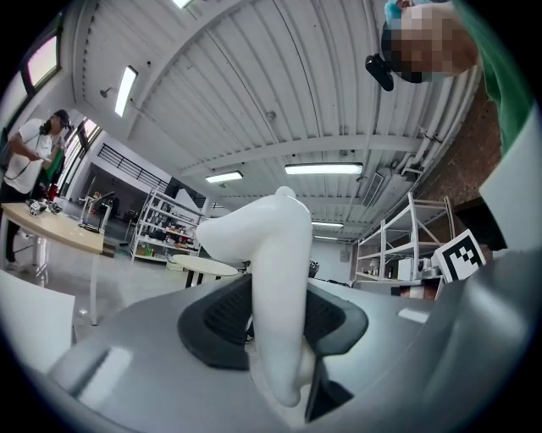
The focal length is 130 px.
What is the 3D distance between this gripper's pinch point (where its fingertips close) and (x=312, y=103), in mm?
1900

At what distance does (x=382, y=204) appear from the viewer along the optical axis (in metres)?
2.419

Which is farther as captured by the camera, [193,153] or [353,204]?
[353,204]

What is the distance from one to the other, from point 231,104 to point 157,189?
2.774 meters

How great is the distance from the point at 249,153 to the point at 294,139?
0.867 meters

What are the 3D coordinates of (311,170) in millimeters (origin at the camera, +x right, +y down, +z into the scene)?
(653, -701, 1911)

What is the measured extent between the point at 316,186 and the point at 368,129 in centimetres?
183.2

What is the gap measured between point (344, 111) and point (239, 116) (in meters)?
1.462

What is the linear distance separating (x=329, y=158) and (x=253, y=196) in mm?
2898

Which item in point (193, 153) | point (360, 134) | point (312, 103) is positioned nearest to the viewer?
point (312, 103)

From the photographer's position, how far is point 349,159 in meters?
1.923

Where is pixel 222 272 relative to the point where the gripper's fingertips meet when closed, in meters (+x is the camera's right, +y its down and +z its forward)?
(-0.637, 0.719, 1.426)

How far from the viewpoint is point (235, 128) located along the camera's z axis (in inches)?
73.03

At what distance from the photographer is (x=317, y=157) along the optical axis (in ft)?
6.955

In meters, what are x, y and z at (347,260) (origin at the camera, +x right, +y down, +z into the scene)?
(4.005, 2.413, 5.779)

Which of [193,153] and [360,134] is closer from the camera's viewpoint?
[360,134]

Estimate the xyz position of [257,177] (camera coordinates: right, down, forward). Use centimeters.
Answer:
(-31.5, -96.5, 320.7)

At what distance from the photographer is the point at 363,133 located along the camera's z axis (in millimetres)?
1387

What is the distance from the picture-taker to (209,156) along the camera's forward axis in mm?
2709

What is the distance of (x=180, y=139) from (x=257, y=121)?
1.833 m

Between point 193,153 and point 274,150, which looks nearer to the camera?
point 274,150

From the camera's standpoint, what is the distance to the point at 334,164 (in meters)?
1.669

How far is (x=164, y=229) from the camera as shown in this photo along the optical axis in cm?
285.9

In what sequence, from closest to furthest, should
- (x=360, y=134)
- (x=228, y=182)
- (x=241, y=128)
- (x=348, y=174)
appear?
(x=360, y=134) → (x=241, y=128) → (x=348, y=174) → (x=228, y=182)

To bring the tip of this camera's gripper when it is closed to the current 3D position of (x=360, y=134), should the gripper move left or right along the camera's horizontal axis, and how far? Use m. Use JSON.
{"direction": "right", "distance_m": 1.284}

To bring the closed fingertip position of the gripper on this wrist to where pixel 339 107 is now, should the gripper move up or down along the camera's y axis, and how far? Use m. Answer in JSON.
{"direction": "up", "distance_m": 1.380}

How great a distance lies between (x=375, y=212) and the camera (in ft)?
11.339
